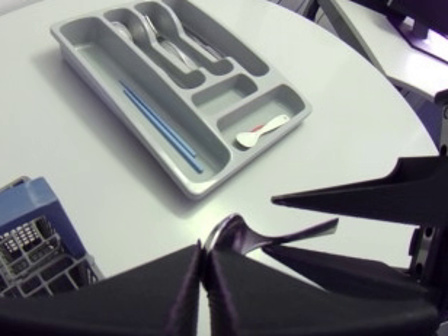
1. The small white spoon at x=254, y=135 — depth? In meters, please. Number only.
0.488
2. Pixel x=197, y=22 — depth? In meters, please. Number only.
0.590
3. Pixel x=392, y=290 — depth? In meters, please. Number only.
0.133
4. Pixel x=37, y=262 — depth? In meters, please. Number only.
0.191
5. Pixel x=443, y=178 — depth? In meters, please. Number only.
0.117
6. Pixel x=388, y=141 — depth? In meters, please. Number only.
0.615
